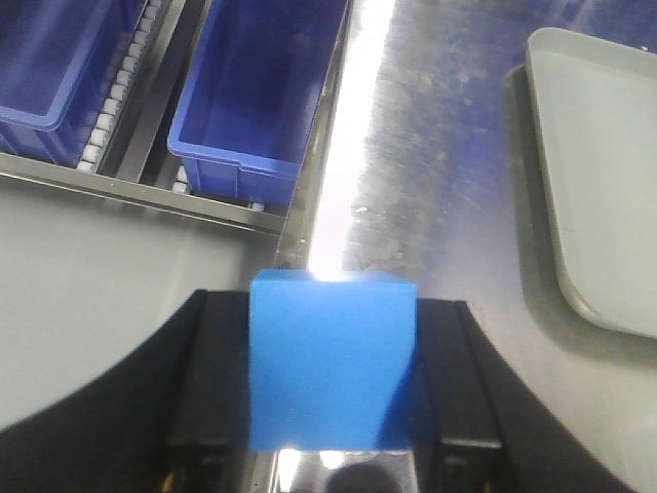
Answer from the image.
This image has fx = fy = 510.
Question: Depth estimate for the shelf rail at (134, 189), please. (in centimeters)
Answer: 91.2

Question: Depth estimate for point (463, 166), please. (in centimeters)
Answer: 31.8

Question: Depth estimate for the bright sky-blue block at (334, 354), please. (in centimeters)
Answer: 10.0

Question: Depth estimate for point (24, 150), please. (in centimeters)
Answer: 86.6

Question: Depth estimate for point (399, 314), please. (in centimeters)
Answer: 10.2

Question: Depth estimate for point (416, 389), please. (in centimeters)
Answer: 9.9

